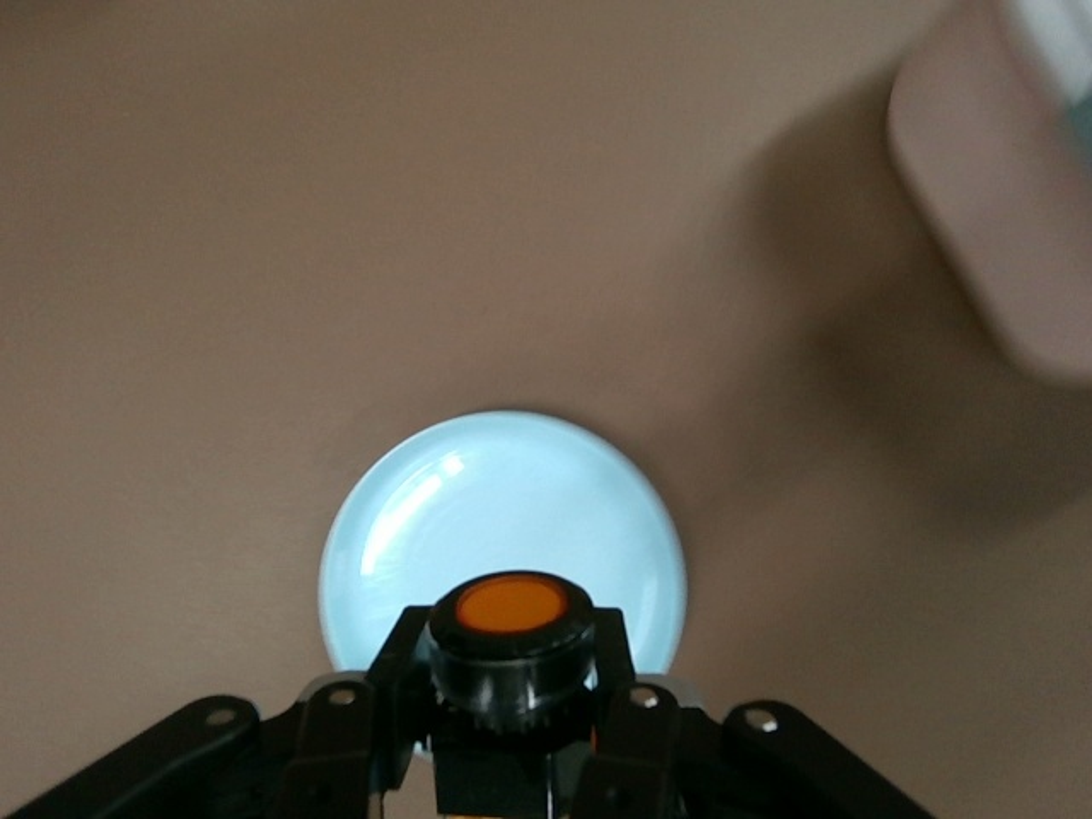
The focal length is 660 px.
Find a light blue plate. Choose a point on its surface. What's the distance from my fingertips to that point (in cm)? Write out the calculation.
Where the fingertips would meet: at (509, 666), depth ≈ 16.4 cm
Light blue plate: at (487, 493), depth ≈ 34.7 cm
Ahead = object depth − fingertip depth = 34.7 − 16.4 = 18.3 cm
Right of the fingertips ≈ -2.3 cm
Down from the fingertips ≈ -2.2 cm
Straight-line distance = √(ahead² + right² + down²) = √(18.3² + (-2.3)² + (-2.2)²) = 18.6 cm
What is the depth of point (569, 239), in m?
0.355
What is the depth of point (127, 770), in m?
0.096
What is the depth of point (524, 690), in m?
0.122
